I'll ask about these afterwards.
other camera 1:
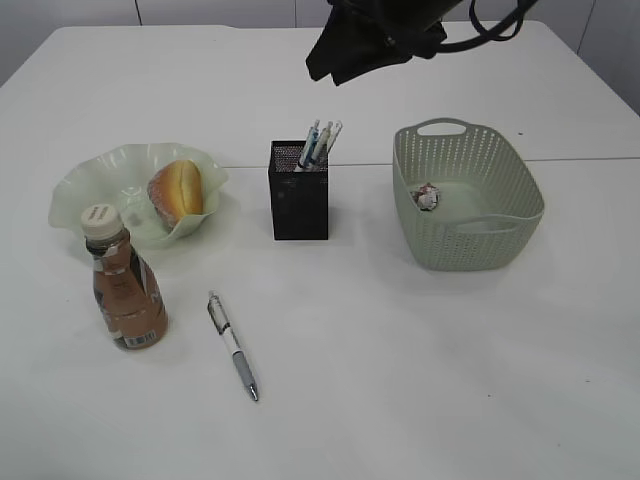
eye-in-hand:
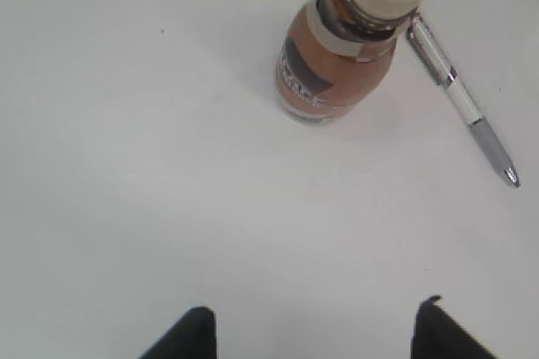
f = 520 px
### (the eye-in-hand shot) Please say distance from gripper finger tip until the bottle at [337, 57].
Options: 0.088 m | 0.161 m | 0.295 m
0.161 m

